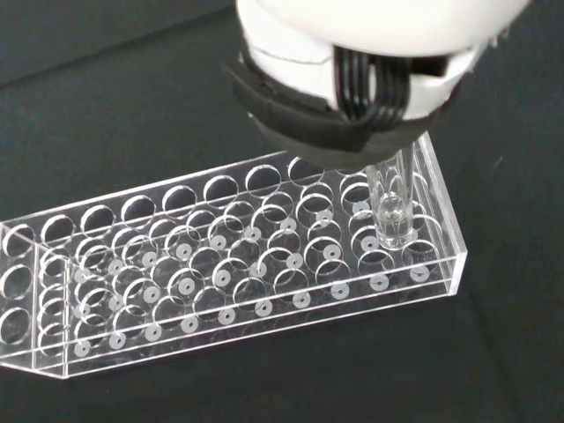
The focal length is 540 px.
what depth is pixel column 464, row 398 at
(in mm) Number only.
288
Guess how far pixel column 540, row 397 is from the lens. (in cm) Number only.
28.1
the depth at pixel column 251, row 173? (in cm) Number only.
33.7
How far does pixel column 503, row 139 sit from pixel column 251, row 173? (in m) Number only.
0.160
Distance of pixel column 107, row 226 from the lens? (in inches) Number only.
14.6
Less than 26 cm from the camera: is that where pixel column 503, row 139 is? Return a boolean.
false
